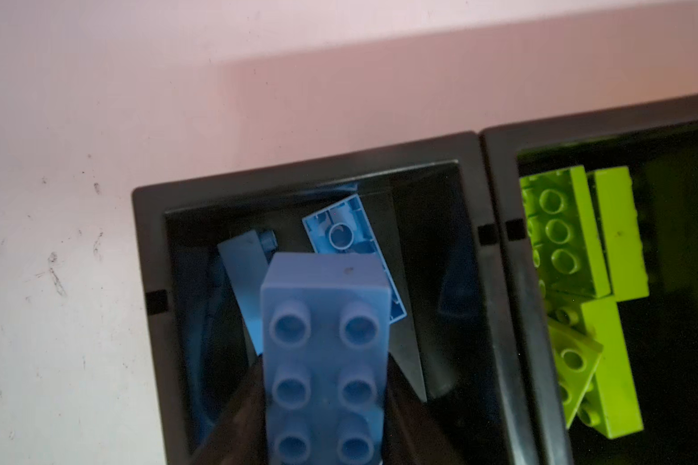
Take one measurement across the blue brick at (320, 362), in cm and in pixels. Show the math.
Actual size ≈ 3.1 cm
Opposite edges: (263, 362), (387, 362)
Size in pixels = 387 - 263 = 124 px
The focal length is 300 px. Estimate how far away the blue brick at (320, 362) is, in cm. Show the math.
Depth = focal length · actual size / size in pixels = 300 · 3.1 / 124 = 7.5 cm
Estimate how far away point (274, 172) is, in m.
0.10
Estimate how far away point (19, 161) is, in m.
0.17
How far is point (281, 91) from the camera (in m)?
0.18
